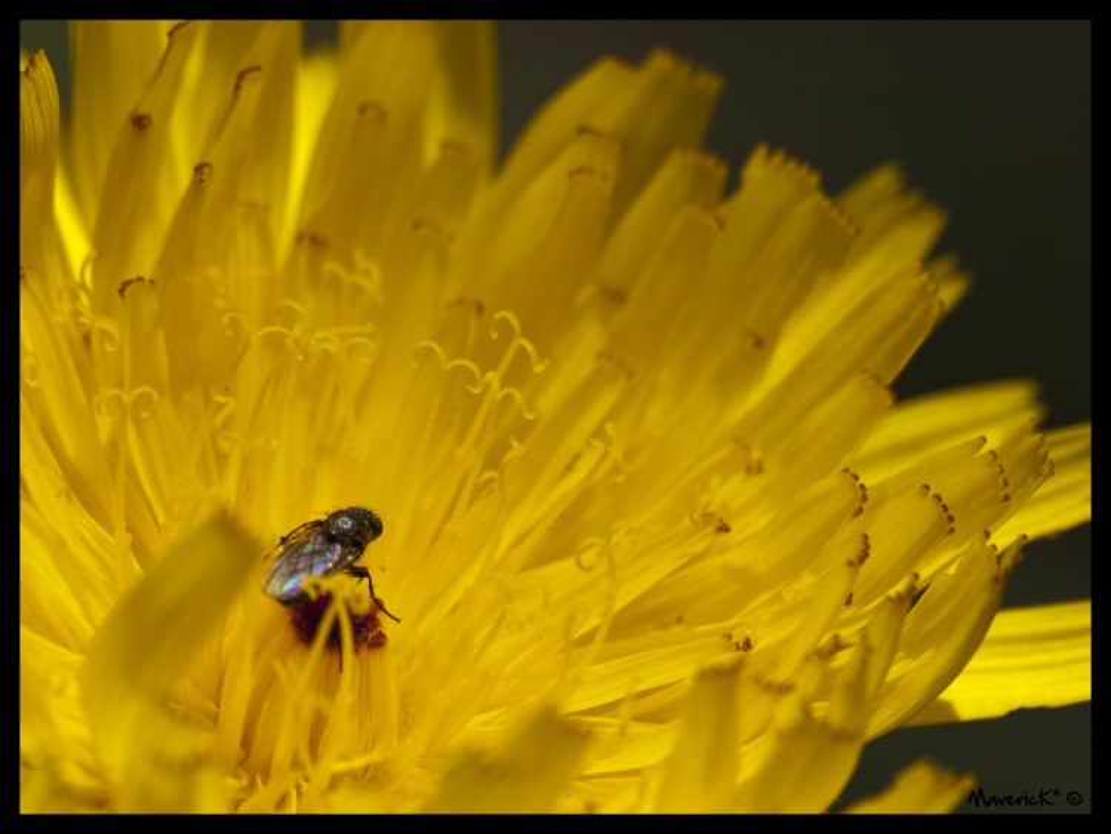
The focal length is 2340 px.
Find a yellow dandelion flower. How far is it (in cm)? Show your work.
Location: (494, 451)
Opposite edges: (27, 339), (1086, 606)
Size in the image = sqrt((1086 - 27)**2 + (606 - 339)**2) = 1092 px
True size ~ 2.4 cm
Depth = focal length * true size / size in the image = 2340 * 2.4 / 1092 = 5.1 cm
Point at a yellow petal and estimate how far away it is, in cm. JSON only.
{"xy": [156, 667], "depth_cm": 4.0}
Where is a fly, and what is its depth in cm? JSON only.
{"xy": [323, 554], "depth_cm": 4.7}
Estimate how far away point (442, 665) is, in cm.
4.9
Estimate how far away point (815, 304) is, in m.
0.055
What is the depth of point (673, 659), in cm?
4.8
